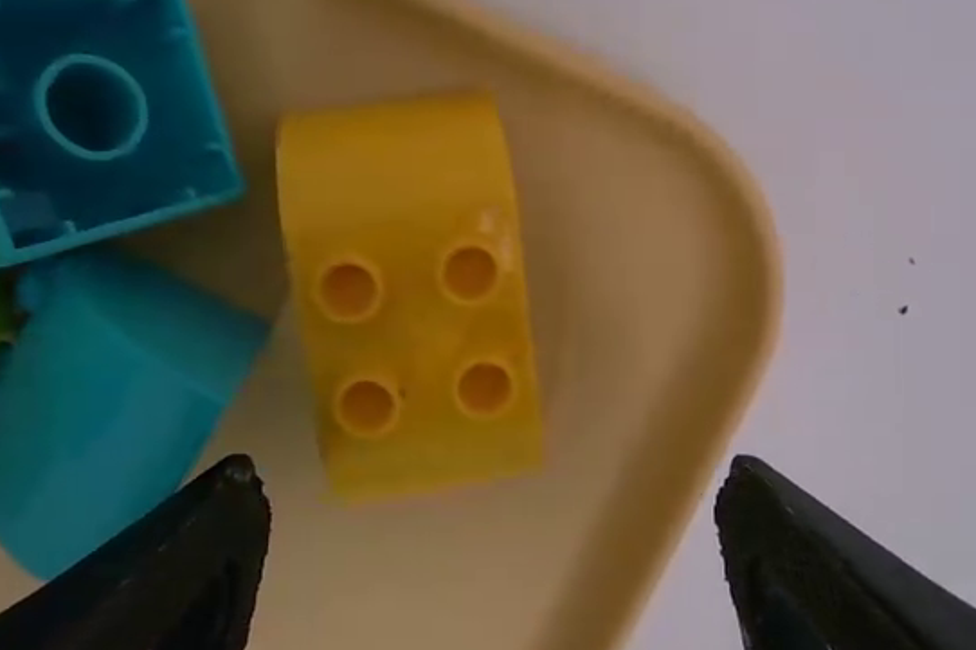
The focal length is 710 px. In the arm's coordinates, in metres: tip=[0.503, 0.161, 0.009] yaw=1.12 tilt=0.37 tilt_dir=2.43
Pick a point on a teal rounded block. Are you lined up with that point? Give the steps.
Teal rounded block: pixel (112, 398)
Where the gripper would land: (484, 474)
Offset right in the image ≈ -0.049 m
Offset up in the image ≈ 0.015 m
Image right, in the arm's axes = (cos(yaw), sin(yaw)) = (cos(1.12), sin(1.12)) = (0.436, 0.900)
Image up, in the arm's axes = (-sin(yaw), cos(yaw)) = (-0.900, 0.436)
Move = offset right · image right + offset up · image up = -0.049 · (0.436, 0.900) + 0.015 · (-0.900, 0.436) = (-0.035, -0.038) m
New position = tip + move = (0.503, 0.161) + (-0.035, -0.038) = (0.468, 0.123) m
Distance to move = √((-0.035)² + (-0.038)²) = 0.052 m
Lined up (within 0.02 m)? 0.052 ≥ 0.02, so no
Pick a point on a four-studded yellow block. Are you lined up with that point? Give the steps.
Four-studded yellow block: pixel (425, 308)
Where the gripper would land: (484, 474)
Offset right in the image ≈ -0.008 m
Offset up in the image ≈ 0.025 m
Image right, in the arm's axes = (cos(yaw), sin(yaw)) = (cos(1.12), sin(1.12)) = (0.436, 0.900)
Image up, in the arm's axes = (-sin(yaw), cos(yaw)) = (-0.900, 0.436)
Move = offset right · image right + offset up · image up = -0.008 · (0.436, 0.900) + 0.025 · (-0.900, 0.436) = (-0.026, 0.004) m
New position = tip + move = (0.503, 0.161) + (-0.026, 0.004) = (0.477, 0.165) m
Distance to move = √((-0.026)² + 0.004²) = 0.026 m
Lined up (within 0.02 m)? 0.026 ≥ 0.02, so no
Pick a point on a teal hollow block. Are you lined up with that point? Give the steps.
Teal hollow block: pixel (94, 117)
Where the gripper would land: (484, 474)
Offset right in the image ≈ -0.053 m
Offset up in the image ≈ 0.051 m
Image right, in the arm's axes = (cos(yaw), sin(yaw)) = (cos(1.12), sin(1.12)) = (0.436, 0.900)
Image up, in the arm's axes = (-sin(yaw), cos(yaw)) = (-0.900, 0.436)
Move = offset right · image right + offset up · image up = -0.053 · (0.436, 0.900) + 0.051 · (-0.900, 0.436) = (-0.069, -0.025) m
New position = tip + move = (0.503, 0.161) + (-0.069, -0.025) = (0.434, 0.136) m
Distance to move = √((-0.069)² + (-0.025)²) = 0.073 m
Lined up (within 0.02 m)? 0.073 ≥ 0.02, so no
